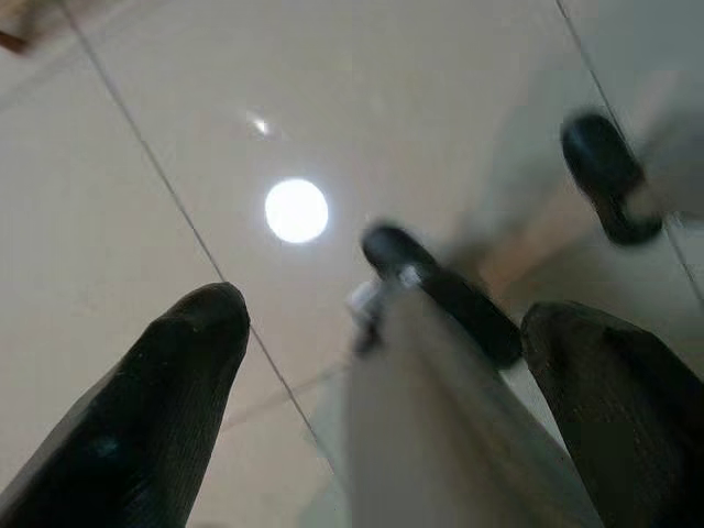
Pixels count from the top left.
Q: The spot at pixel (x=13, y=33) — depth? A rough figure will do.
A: About 61 centimeters
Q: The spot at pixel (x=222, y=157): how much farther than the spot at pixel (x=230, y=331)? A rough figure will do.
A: About 55 centimeters
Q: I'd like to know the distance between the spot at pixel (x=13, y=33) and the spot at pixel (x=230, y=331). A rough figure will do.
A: About 76 centimeters
